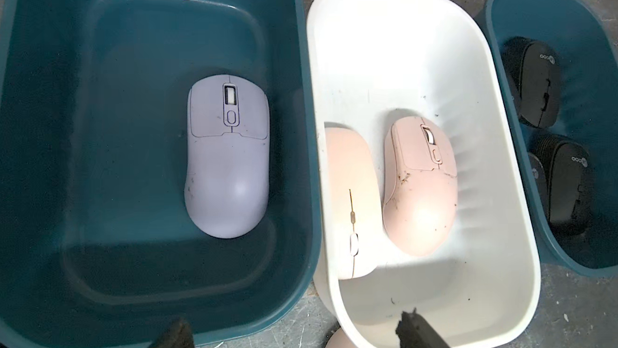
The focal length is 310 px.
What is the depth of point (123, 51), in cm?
23.5
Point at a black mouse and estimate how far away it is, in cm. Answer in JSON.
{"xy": [530, 61], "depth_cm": 32.8}
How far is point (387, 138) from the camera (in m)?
0.277
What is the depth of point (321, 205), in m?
0.189
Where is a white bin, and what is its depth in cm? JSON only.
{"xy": [399, 49], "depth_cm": 29.6}
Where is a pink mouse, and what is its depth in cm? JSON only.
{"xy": [421, 168], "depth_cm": 24.8}
